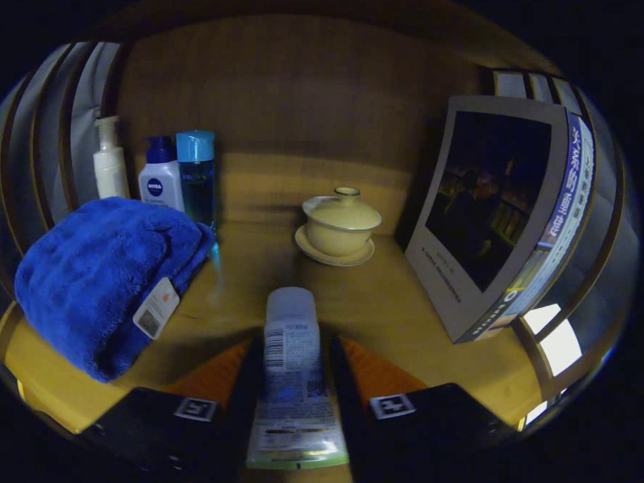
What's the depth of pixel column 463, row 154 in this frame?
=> About 9.3 inches
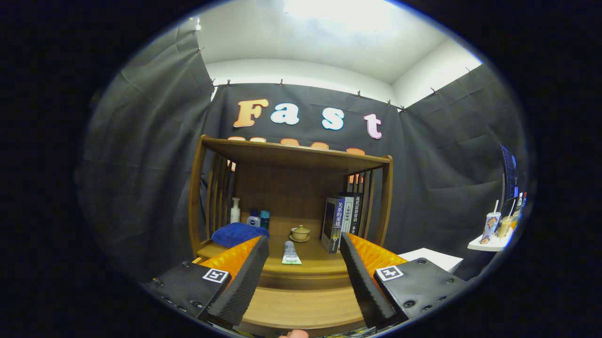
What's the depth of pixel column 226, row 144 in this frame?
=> About 17.0 inches
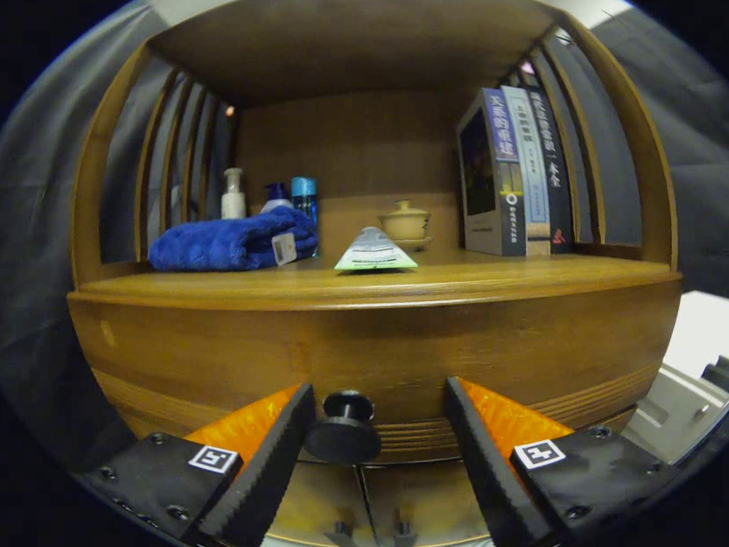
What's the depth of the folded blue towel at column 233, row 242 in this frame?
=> About 10.5 inches
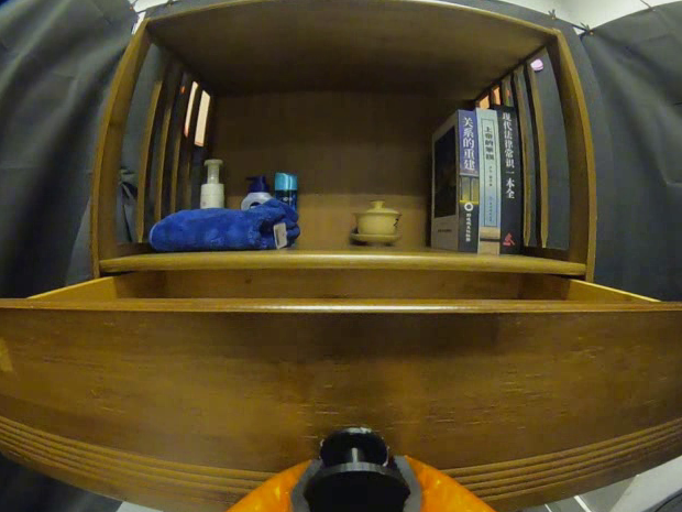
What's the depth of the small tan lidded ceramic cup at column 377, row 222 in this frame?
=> About 26.1 inches
